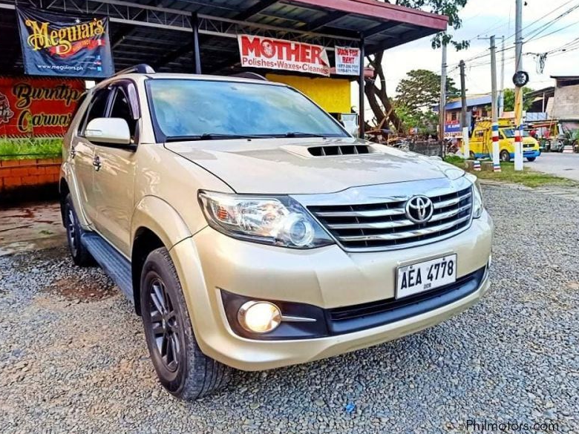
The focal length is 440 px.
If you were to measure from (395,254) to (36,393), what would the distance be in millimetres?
1878

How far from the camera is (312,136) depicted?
3022 mm

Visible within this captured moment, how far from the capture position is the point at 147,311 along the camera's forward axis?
2.28m

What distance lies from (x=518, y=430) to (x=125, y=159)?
241cm

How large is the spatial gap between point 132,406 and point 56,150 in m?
9.74

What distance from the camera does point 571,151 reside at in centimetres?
2913

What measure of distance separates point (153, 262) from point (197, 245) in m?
0.41

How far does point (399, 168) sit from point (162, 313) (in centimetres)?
136

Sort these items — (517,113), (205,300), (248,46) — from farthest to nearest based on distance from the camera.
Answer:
1. (517,113)
2. (248,46)
3. (205,300)

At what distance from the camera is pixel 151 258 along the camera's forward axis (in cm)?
207

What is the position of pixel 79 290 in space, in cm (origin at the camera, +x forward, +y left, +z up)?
(366, 175, -61)

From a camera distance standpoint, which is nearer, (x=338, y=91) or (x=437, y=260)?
(x=437, y=260)

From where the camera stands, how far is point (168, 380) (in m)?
2.09

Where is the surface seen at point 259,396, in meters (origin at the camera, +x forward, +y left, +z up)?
(2.14, 0.15, -0.87)

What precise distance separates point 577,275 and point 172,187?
3469 mm

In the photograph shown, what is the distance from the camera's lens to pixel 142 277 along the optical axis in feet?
7.27

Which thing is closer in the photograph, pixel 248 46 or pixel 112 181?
pixel 112 181

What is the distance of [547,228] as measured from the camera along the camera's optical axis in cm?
545

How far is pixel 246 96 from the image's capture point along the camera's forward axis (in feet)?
10.3

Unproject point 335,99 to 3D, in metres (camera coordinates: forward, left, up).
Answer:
(11.50, -1.21, 3.09)

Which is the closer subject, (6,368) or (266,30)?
(6,368)

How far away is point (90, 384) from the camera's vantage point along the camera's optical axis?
2.25m

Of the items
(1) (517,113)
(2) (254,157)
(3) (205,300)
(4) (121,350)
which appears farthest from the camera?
(1) (517,113)
